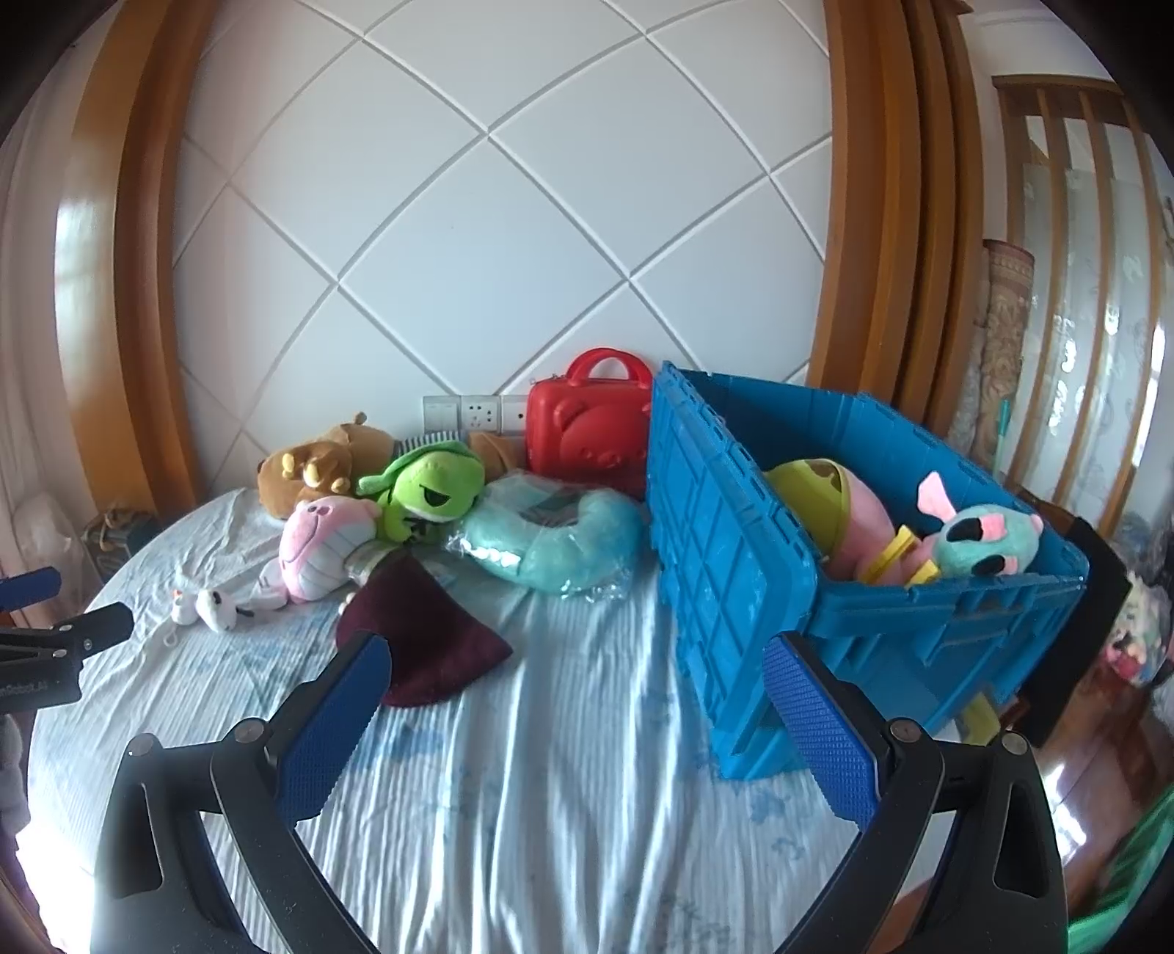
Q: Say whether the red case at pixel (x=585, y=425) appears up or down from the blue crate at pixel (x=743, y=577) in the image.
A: up
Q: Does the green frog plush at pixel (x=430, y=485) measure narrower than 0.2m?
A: yes
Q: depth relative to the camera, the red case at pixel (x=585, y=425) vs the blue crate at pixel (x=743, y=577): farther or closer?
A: farther
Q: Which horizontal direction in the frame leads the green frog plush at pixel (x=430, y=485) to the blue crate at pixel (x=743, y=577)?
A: right
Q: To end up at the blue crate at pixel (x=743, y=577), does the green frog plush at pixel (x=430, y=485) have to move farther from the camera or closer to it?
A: closer
